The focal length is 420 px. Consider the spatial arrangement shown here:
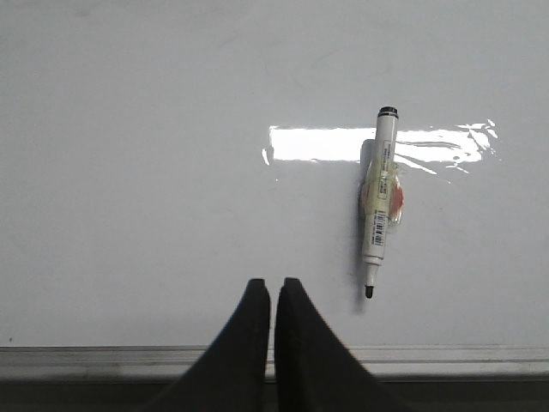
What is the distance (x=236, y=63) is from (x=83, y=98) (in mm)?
122

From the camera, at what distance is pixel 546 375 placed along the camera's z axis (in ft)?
0.94

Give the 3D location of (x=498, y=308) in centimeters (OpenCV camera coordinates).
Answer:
(15.5, 8.3, 29.7)

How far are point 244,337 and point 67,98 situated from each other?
0.30m

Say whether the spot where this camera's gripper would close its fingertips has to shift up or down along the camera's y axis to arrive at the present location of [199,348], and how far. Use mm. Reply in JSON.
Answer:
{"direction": "down", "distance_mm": 69}

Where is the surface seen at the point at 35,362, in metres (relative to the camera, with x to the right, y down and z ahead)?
(-0.146, 0.106, 0.261)

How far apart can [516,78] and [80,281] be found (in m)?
0.38

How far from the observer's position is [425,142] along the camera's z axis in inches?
13.32

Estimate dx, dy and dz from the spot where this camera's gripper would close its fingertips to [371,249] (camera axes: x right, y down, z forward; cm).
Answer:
(6.4, 0.7, 16.3)

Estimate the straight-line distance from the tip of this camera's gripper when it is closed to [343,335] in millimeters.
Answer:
184

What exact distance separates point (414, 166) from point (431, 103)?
60 millimetres

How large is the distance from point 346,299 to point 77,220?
0.19m

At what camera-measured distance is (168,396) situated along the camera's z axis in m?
0.06

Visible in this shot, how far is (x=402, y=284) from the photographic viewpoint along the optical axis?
0.975ft

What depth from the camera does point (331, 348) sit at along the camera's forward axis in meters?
0.08

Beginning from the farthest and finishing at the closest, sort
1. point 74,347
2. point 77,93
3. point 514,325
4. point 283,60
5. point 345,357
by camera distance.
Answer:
point 283,60, point 77,93, point 514,325, point 74,347, point 345,357

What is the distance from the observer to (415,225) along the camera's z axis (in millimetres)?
313

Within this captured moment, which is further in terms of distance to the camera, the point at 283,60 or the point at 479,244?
the point at 283,60

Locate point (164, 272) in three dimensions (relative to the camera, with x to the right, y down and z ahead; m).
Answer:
(-0.075, 0.057, 0.287)

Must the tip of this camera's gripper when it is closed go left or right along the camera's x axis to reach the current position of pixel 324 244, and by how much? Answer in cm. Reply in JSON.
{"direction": "right", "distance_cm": 3.6}

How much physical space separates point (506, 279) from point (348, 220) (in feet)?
0.39

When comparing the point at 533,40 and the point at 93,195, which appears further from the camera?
the point at 533,40

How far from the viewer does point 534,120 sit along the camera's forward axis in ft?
1.16

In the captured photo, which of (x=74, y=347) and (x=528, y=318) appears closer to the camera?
(x=74, y=347)

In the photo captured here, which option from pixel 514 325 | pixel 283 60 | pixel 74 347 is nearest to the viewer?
pixel 74 347

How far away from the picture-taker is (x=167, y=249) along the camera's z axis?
0.29m

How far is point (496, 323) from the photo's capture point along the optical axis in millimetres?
293
